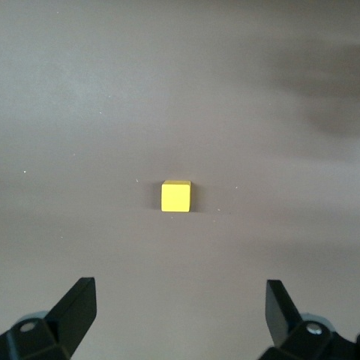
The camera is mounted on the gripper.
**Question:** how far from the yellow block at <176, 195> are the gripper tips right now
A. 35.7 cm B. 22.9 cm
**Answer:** A

